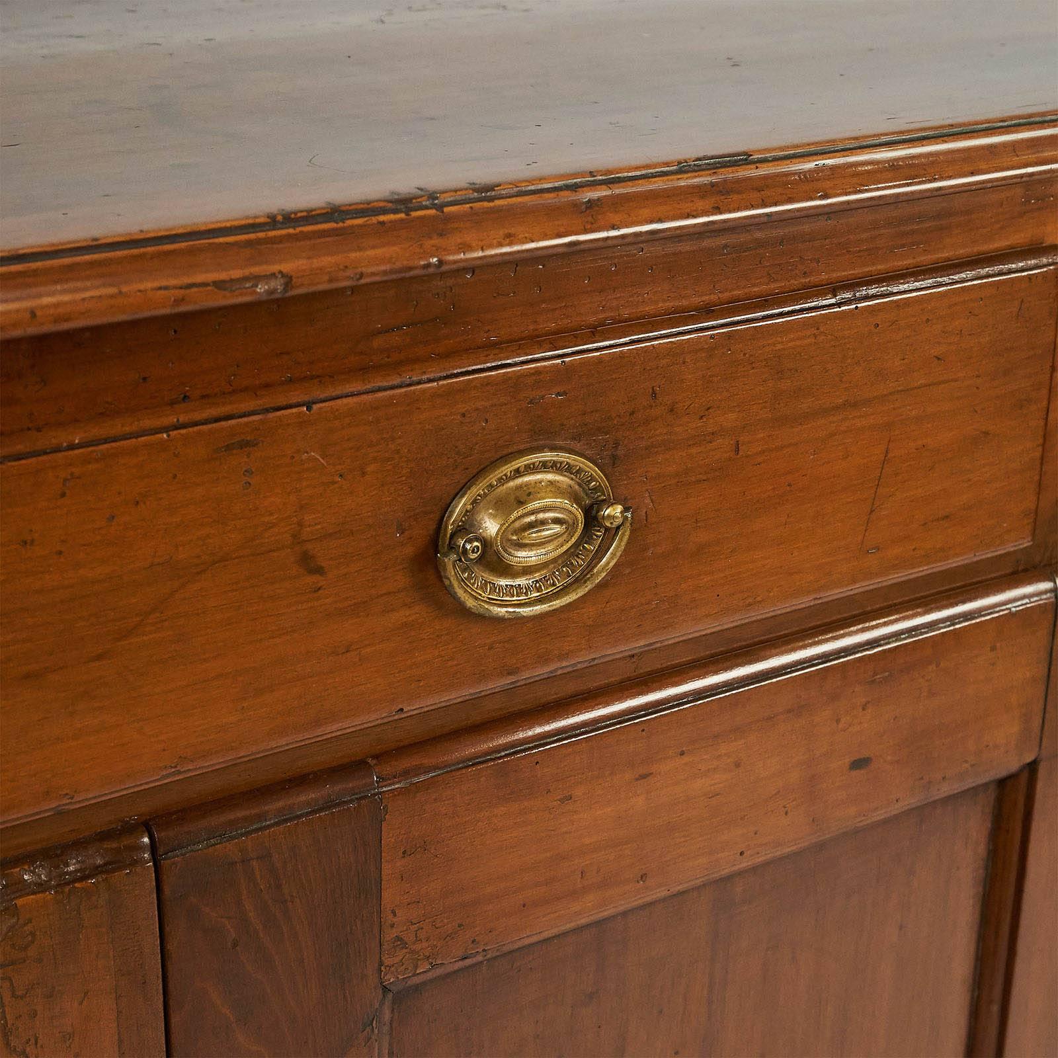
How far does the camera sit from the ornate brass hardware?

77.2 cm.

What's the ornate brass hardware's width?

7.3 cm.

